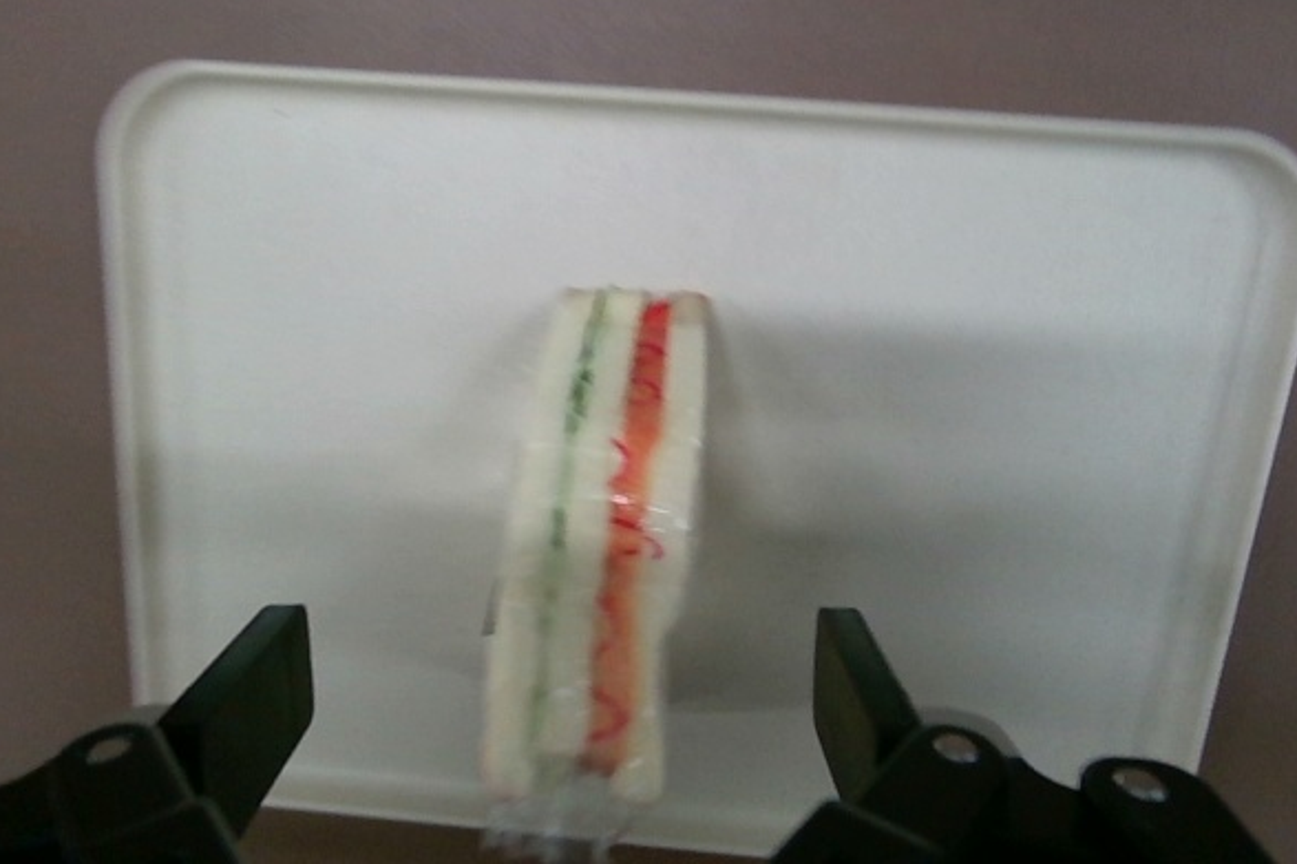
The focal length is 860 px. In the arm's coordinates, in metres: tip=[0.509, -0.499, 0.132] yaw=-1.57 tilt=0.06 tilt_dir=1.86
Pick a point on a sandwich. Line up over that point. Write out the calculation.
Sandwich: pixel (595, 533)
Where the gripper would land: (602, 493)
Offset right in the image ≈ -0.001 m
Offset up in the image ≈ -0.009 m
Image right, in the arm's axes = (cos(yaw), sin(yaw)) = (cos(-1.57), sin(-1.57)) = (0.001, -1.000)
Image up, in the arm's axes = (-sin(yaw), cos(yaw)) = (1.000, 0.001)
Move = offset right · image right + offset up · image up = -0.001 · (0.001, -1.000) + (-0.009) · (1.000, 0.001) = (-0.009, 0.001) m
Target = tip + move = (0.509, -0.499) + (-0.009, 0.001) = (0.500, -0.498) m
Distance to move = √((-0.009)² + 0.001²) = 0.009 m
Lined up to begin with (within 0.02 m)? 0.009 < 0.02, so yes
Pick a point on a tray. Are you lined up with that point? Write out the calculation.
Tray: pixel (982, 378)
Where the gripper would land: (602, 493)
Offset right in the image ≈ 0.119 m
Offset up in the image ≈ 0.019 m
Image right, in the arm's axes = (cos(yaw), sin(yaw)) = (cos(-1.57), sin(-1.57)) = (0.001, -1.000)
Image up, in the arm's axes = (-sin(yaw), cos(yaw)) = (1.000, 0.001)
Move = offset right · image right + offset up · image up = 0.119 · (0.001, -1.000) + 0.019 · (1.000, 0.001) = (0.019, -0.119) m
Target = tip + move = (0.509, -0.499) + (0.019, -0.119) = (0.528, -0.618) m
Distance to move = √(0.019² + (-0.119)²) = 0.121 m
Lined up (within 0.02 m)? 0.121 ≥ 0.02, so no
